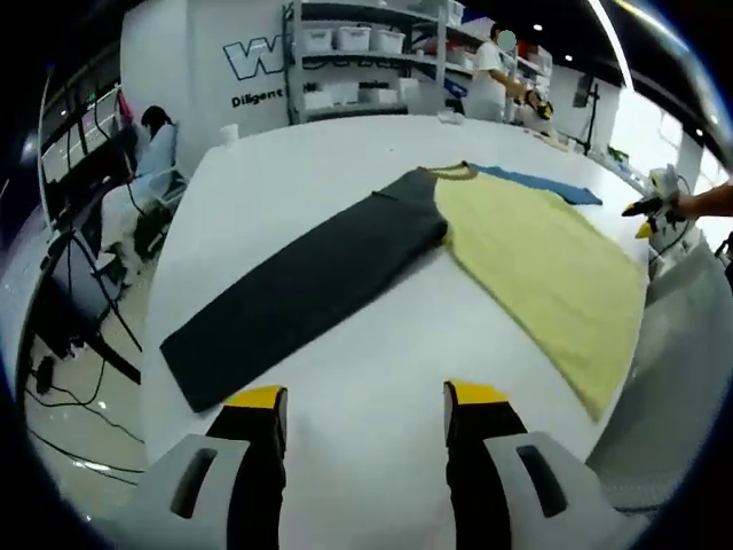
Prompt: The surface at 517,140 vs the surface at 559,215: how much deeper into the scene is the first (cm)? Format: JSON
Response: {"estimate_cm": 54.0}

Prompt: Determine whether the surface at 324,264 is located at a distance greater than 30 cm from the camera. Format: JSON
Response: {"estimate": false}

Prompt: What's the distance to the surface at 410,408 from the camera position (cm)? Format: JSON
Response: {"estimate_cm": 13.9}

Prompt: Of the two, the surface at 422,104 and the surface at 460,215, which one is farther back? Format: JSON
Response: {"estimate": "surface at 422,104"}

